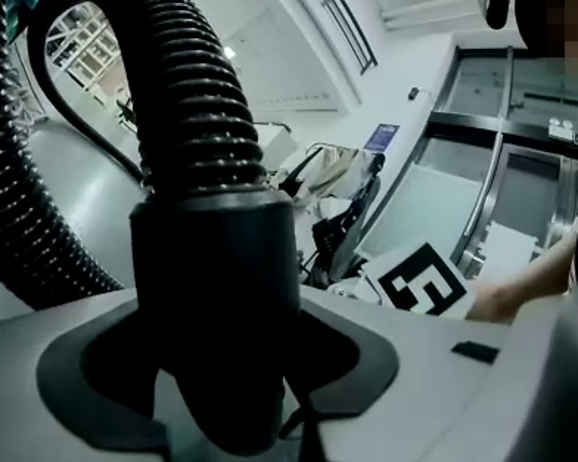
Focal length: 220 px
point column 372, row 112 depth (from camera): 300 centimeters
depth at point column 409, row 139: 259 centimeters
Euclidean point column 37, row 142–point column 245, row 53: 471 centimeters
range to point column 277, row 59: 323 centimeters
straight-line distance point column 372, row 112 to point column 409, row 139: 75 centimeters
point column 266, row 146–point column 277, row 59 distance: 174 centimeters
